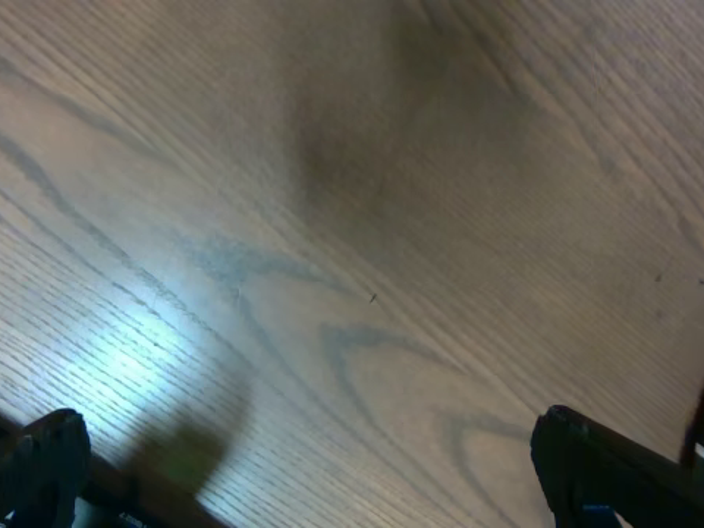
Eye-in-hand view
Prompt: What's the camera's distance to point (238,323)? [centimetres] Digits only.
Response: 32.2

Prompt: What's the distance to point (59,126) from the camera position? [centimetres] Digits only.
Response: 28.9

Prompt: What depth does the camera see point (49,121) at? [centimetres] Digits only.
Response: 28.8

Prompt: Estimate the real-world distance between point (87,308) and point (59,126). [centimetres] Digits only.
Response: 11.9

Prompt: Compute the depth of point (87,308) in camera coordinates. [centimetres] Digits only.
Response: 30.2

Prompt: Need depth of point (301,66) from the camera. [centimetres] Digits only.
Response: 31.7

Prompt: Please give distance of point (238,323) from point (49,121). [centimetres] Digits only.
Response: 17.9

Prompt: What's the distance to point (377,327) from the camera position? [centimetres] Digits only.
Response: 34.2

